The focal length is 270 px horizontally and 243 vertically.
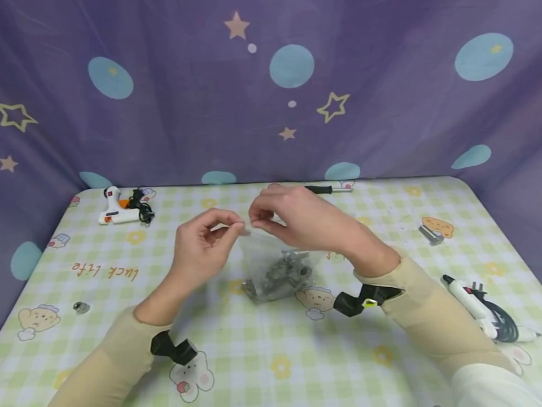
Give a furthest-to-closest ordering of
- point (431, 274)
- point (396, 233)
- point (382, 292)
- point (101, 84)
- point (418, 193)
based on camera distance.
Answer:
point (418, 193), point (396, 233), point (431, 274), point (101, 84), point (382, 292)

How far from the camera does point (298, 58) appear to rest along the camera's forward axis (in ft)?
1.42

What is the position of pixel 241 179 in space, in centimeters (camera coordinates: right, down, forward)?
(-7.4, -6.6, 66.8)

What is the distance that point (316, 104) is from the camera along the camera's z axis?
0.50m

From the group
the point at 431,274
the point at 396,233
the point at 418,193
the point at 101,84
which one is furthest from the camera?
the point at 418,193

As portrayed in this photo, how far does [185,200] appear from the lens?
0.65m

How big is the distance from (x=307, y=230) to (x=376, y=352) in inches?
12.30

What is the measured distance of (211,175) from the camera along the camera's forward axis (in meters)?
0.64

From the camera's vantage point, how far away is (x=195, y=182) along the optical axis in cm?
65.8

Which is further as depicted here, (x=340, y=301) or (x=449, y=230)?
(x=449, y=230)

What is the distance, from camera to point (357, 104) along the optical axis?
525 mm

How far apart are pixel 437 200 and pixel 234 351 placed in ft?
1.93

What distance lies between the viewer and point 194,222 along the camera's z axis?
34.4 centimetres

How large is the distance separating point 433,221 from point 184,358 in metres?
0.59

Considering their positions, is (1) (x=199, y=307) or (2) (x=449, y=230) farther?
(2) (x=449, y=230)

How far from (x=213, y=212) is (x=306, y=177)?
0.37 meters

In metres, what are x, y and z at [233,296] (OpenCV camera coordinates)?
(-0.070, 0.194, 0.501)

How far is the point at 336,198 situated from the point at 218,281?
1.159 feet

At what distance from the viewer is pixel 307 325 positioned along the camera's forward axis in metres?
0.48

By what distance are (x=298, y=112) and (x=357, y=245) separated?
32.4 cm

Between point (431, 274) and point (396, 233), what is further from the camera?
point (396, 233)

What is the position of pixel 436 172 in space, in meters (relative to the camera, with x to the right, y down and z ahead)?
(0.411, -0.087, 0.690)

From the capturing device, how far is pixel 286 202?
30.9cm
